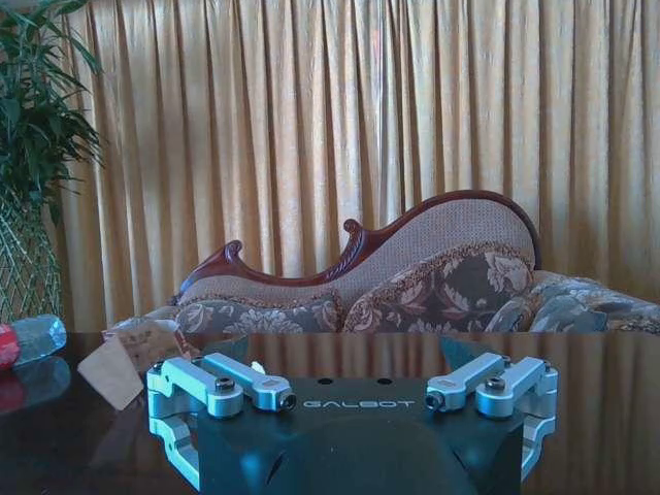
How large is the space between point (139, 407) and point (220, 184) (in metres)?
2.172

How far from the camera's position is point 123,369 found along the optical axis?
0.449m

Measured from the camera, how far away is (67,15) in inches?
95.01

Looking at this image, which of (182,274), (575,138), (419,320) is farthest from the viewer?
(182,274)

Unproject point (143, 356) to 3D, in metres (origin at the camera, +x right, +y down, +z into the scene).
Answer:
(-0.237, 0.138, 0.525)

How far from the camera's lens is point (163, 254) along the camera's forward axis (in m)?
2.566

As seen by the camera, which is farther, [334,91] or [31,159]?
[334,91]

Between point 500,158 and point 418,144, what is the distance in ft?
1.537

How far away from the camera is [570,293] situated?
1318 mm

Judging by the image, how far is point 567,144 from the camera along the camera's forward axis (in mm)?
2218

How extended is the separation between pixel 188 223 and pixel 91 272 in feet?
2.407

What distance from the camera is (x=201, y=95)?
2421mm

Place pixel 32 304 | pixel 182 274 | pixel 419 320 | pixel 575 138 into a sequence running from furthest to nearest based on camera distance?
1. pixel 182 274
2. pixel 575 138
3. pixel 32 304
4. pixel 419 320

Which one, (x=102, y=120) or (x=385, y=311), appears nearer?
(x=385, y=311)

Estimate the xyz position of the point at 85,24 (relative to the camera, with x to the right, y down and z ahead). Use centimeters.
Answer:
(-146.9, -138.3, 244.4)

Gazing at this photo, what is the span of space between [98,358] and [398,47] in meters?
2.322

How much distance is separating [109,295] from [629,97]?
325.7cm

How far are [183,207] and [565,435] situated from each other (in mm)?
2471

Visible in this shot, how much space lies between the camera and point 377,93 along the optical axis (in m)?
2.283

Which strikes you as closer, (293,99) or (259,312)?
(259,312)

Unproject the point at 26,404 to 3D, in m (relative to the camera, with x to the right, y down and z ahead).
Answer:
(-0.341, 0.176, 0.456)

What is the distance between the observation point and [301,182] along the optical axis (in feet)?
7.848

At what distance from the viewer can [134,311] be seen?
2.554 meters
